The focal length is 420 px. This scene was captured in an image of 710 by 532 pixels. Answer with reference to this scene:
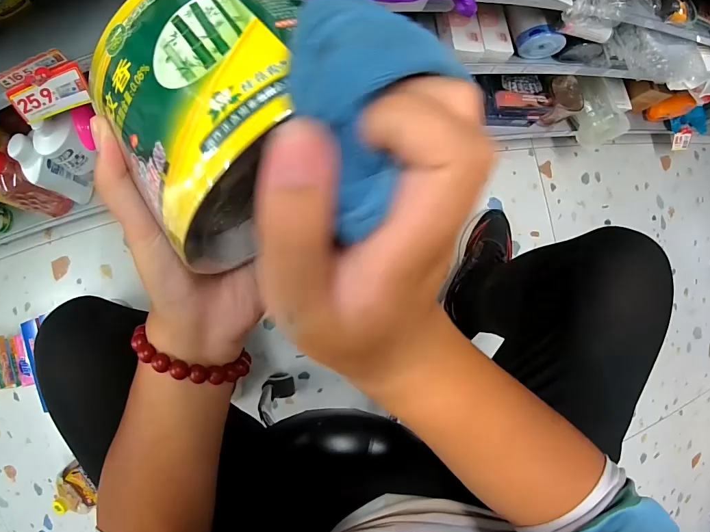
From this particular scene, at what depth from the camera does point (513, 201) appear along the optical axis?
33.76 inches

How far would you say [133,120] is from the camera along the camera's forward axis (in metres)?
0.15

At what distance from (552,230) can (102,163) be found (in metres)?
0.90

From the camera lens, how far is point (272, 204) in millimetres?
121

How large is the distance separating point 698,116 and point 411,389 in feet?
3.84

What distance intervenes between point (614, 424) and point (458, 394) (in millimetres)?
287

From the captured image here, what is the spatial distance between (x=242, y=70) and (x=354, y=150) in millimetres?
59

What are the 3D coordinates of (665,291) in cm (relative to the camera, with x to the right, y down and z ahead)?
(30.4, 2.3, 33.4)

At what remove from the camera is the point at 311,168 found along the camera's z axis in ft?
0.37

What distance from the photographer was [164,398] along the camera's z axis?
22.8cm

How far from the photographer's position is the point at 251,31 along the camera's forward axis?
0.462 feet

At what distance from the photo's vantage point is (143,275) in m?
0.21

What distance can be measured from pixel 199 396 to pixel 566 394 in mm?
320

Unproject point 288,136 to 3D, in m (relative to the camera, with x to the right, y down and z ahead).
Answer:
(-0.019, -0.036, 0.112)

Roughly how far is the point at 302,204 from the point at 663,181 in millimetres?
1212

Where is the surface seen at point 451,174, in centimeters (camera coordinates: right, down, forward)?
(2.5, -2.5, 10.9)

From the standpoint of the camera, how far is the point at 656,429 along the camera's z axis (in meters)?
0.88

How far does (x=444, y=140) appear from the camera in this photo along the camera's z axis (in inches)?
4.28
